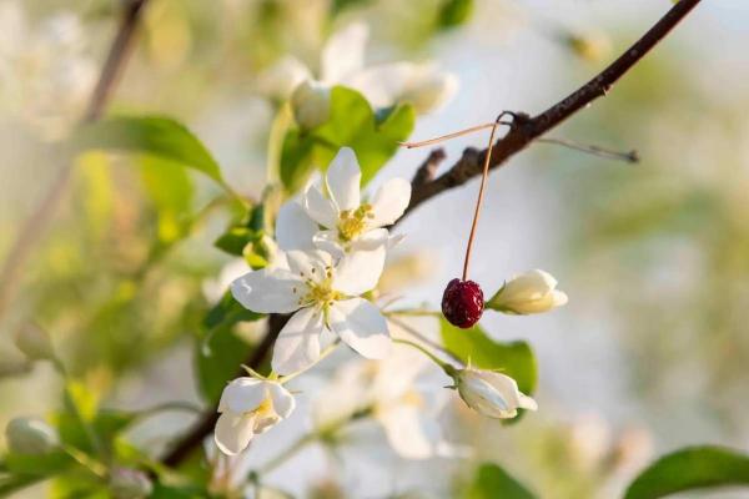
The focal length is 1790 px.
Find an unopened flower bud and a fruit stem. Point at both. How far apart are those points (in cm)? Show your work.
Unopened flower bud: at (528, 295), depth ≈ 36.4 cm
Fruit stem: at (479, 196), depth ≈ 35.6 cm
Gap in the image plane ≈ 2.2 cm
Depth gap = 36.4 - 35.6 = 0.8 cm
Straight-line distance = √(gap in the image plane² + depth gap²) = √(2.2² + 0.8²) = 2.3 cm
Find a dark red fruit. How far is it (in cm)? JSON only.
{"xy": [462, 303], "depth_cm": 35.0}
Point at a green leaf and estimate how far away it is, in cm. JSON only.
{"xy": [149, 141], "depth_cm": 41.2}
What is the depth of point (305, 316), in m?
0.361
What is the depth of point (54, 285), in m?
0.548
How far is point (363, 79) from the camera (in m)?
0.427
